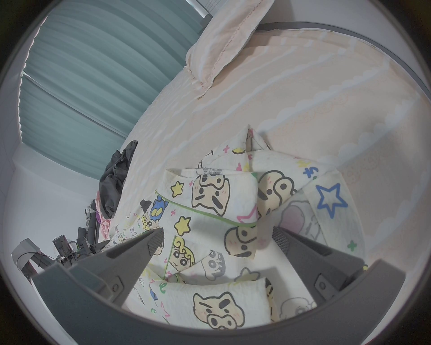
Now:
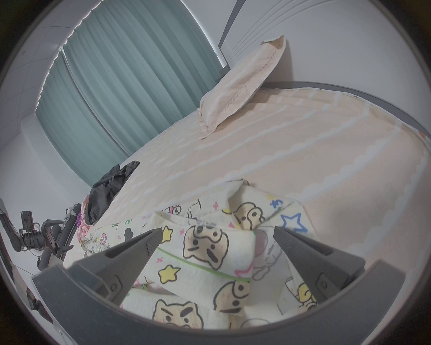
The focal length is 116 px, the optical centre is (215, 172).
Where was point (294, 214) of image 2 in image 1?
[332, 185]
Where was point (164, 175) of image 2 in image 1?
[166, 149]
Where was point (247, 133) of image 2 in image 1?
[254, 82]
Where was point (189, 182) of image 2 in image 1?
[196, 153]
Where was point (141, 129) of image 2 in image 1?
[130, 106]
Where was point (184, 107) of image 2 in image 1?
[169, 70]
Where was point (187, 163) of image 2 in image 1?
[188, 130]
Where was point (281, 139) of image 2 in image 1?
[299, 86]
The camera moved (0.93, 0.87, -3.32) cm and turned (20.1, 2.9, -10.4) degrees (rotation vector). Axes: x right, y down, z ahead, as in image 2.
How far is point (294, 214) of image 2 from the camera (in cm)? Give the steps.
Match in image 1: (332, 185)
Lens distortion: too large to triangulate
Depth ≈ 9.4 cm
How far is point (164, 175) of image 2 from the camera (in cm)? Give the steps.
Match in image 1: (166, 149)
Lens distortion: small
Without the rotation = (166, 149) rotated by (-20.1, -2.9, 10.4) degrees = (161, 181)
Disparity in y = 181 - 175 = 6 px, too small to triangulate
Depth ≈ 29.4 cm
